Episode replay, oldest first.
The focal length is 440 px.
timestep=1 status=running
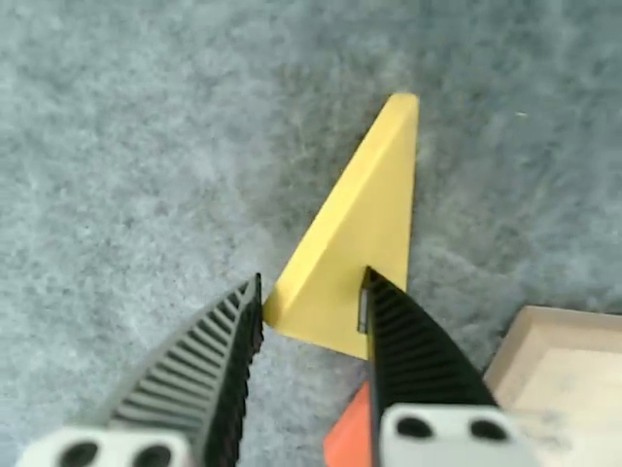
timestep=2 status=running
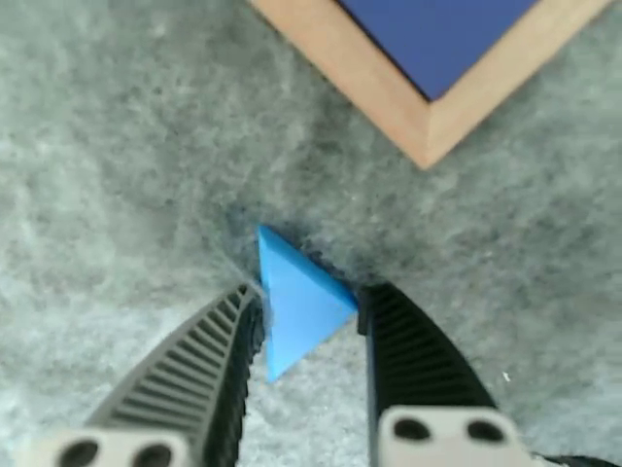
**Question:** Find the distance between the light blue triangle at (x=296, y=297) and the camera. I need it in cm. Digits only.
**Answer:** 11.0

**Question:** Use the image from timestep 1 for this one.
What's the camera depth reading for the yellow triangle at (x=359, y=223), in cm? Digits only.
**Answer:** 11.4

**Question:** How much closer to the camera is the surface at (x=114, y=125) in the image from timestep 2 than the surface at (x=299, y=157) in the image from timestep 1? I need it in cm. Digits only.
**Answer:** 2.5

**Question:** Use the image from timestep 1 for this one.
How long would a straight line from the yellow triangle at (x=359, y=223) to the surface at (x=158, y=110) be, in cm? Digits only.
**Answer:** 5.7

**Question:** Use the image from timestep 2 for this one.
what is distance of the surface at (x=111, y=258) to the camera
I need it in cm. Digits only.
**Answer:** 10.7

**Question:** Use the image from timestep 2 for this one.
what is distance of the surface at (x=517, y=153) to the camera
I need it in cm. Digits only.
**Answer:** 10.2

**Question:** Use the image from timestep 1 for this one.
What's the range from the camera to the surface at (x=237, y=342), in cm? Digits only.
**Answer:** 10.0

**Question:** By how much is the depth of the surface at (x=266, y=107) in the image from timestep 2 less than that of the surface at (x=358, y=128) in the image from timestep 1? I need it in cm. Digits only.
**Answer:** 2.1

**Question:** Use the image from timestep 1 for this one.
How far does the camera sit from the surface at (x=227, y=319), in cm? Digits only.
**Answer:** 10.6

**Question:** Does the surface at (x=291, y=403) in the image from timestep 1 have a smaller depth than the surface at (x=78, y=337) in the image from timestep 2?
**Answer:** No.

